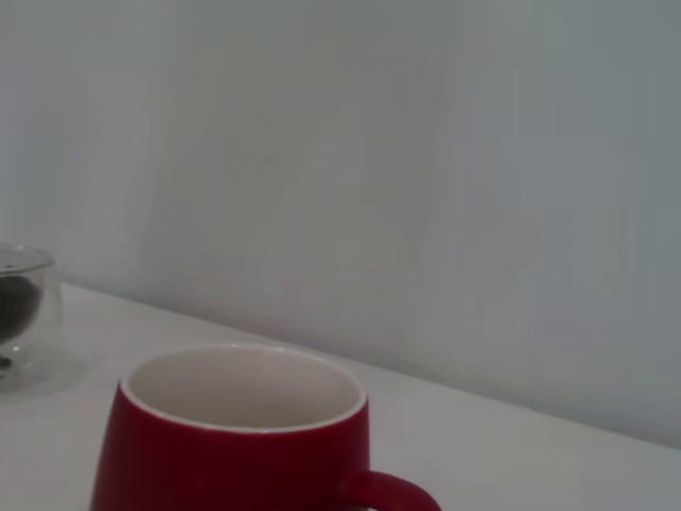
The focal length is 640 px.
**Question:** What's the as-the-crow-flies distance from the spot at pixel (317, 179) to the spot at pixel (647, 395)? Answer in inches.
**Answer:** The real-world distance between the spot at pixel (317, 179) and the spot at pixel (647, 395) is approximately 11.3 in.

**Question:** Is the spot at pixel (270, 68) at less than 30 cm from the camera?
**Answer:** Nope.

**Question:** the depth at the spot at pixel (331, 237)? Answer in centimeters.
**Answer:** Seen from the camera, the spot at pixel (331, 237) lies at a depth of 52.2 cm.

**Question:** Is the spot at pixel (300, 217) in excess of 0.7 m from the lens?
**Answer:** Nope.

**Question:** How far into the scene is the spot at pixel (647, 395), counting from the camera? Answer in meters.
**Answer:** The spot at pixel (647, 395) is at a depth of 0.439 m.

